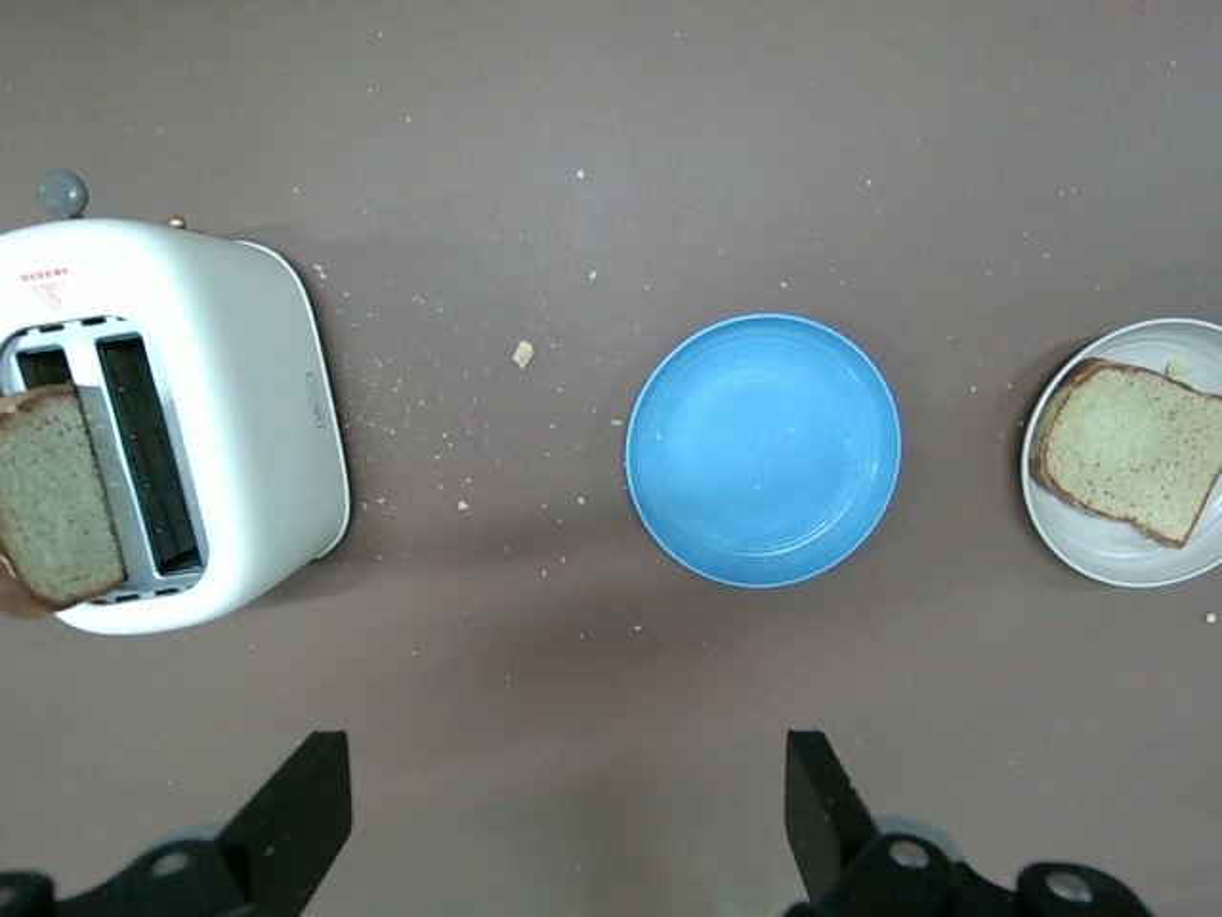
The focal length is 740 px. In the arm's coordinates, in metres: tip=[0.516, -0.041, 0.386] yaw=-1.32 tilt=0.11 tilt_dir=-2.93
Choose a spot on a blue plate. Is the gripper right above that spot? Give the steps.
Blue plate: pixel (760, 459)
Where the gripper would land: (605, 445)
Offset right in the picture ≈ 0.116 m
Offset up in the picture ≈ -0.011 m
Picture right, in the arm's axes = (cos(yaw), sin(yaw)) = (cos(-1.32), sin(-1.32)) = (0.248, -0.969)
Picture up, in the arm's axes = (-sin(yaw), cos(yaw)) = (0.969, 0.248)
Move = offset right × picture right + offset up × picture up = 0.116 × (0.248, -0.969) + (-0.011) × (0.969, 0.248) = (0.018, -0.115) m
Goal = tip + move = (0.516, -0.041) + (0.018, -0.115) = (0.534, -0.156) m
Length of the move = √(0.018² + (-0.115)²) = 0.116 m
Lined up (within 0.02 m)? 0.116 ≥ 0.02, so no
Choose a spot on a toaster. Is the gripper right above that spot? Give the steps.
Toaster: pixel (180, 329)
Where the gripper would land: (605, 445)
Offset right in the picture ≈ -0.214 m
Offset up in the picture ≈ 0.092 m
Picture right, in the arm's axes = (cos(yaw), sin(yaw)) = (cos(-1.32), sin(-1.32)) = (0.248, -0.969)
Picture up, in the arm's axes = (-sin(yaw), cos(yaw)) = (0.969, 0.248)
Move = offset right × picture right + offset up × picture up = -0.214 × (0.248, -0.969) + 0.092 × (0.969, 0.248) = (0.036, 0.230) m
Goal = tip + move = (0.516, -0.041) + (0.036, 0.230) = (0.552, 0.189) m
Length of the move = √(0.036² + 0.230²) = 0.233 m
Lined up (within 0.02 m)? 0.233 ≥ 0.02, so no
